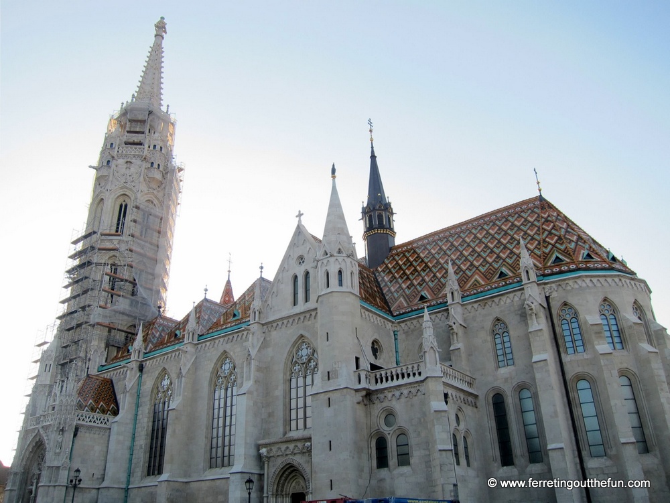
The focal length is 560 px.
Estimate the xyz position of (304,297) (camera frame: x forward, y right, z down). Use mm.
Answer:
(29531, -1598, 2389)

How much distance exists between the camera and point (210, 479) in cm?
2905

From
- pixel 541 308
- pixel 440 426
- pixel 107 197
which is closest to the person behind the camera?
pixel 440 426

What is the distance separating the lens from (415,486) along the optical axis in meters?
21.9

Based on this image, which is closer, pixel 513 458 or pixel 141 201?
pixel 513 458

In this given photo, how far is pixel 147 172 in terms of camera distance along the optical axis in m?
51.1

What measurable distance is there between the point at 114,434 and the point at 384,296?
18608mm

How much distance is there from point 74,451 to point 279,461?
14.8 meters

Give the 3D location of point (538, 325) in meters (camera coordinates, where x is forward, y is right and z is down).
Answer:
(24.59, 8.88, 3.25)

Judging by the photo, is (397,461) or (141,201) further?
(141,201)

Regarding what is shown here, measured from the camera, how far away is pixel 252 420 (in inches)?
1085

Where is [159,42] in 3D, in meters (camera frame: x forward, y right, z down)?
(59.66, -18.56, -22.14)

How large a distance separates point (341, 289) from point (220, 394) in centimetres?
1018

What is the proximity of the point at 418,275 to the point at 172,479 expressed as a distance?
687 inches

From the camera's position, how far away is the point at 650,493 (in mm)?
21594

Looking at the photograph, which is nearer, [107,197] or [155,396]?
[155,396]

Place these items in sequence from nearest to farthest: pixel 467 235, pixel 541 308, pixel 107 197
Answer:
pixel 541 308 → pixel 467 235 → pixel 107 197

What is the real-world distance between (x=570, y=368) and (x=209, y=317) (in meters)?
23.4

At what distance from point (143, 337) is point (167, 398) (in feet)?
25.9

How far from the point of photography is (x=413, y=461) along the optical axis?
2228 centimetres

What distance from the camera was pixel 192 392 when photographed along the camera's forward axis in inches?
1273

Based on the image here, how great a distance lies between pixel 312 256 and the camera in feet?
99.1

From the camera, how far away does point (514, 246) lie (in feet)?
99.0
